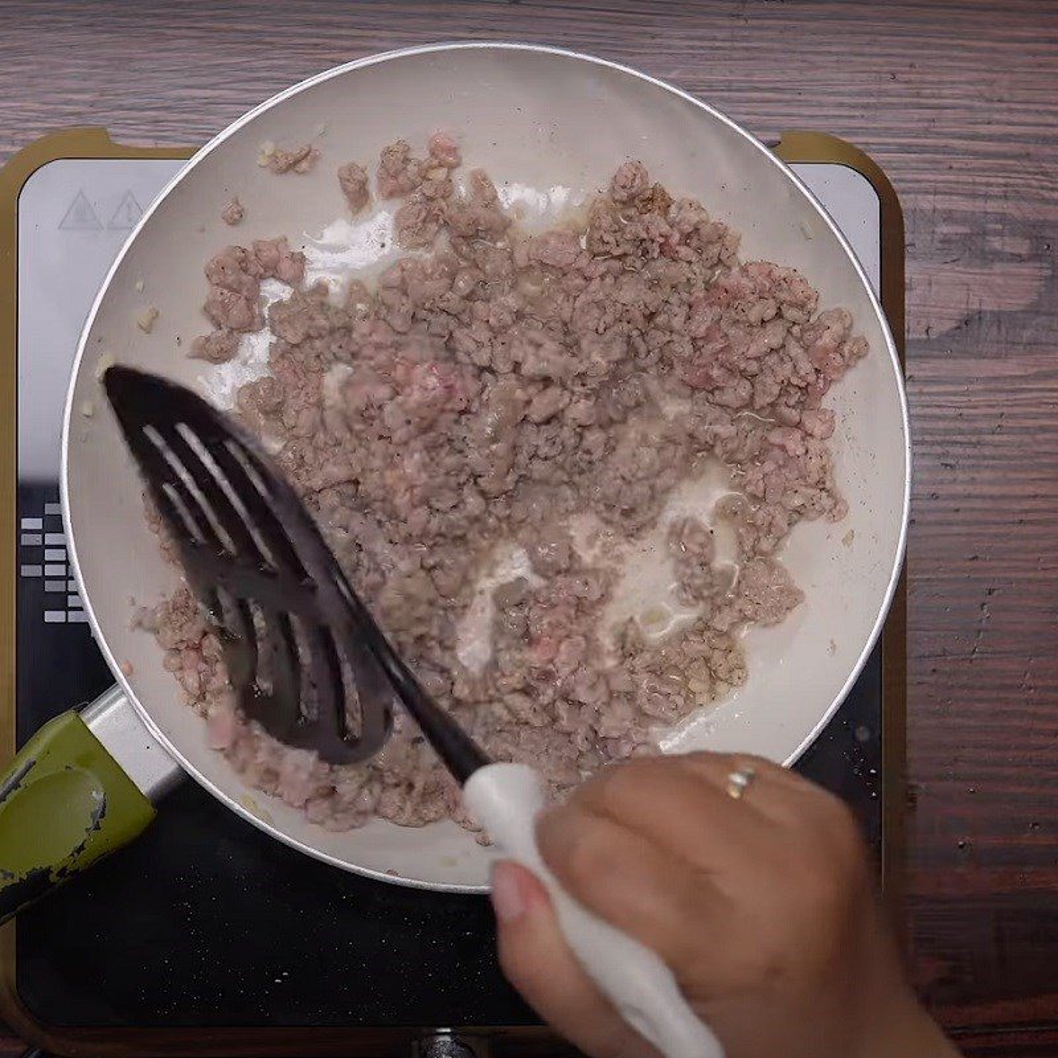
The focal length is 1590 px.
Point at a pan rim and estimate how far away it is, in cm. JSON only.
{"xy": [404, 54], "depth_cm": 51.4}
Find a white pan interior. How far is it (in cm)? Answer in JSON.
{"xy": [541, 164], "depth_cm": 55.3}
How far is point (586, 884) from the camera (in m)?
0.40
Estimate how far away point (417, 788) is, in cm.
53.4
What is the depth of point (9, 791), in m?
0.51
